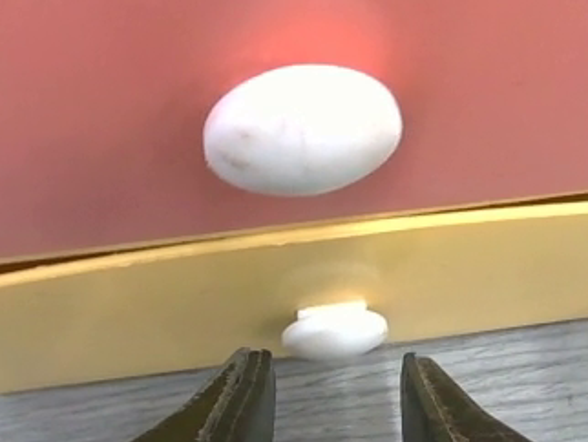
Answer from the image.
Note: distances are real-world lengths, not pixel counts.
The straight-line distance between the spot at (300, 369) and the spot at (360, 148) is 12 cm.
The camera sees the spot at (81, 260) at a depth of 11 cm.
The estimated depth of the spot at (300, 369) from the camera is 18 cm.
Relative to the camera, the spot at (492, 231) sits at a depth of 11 cm.
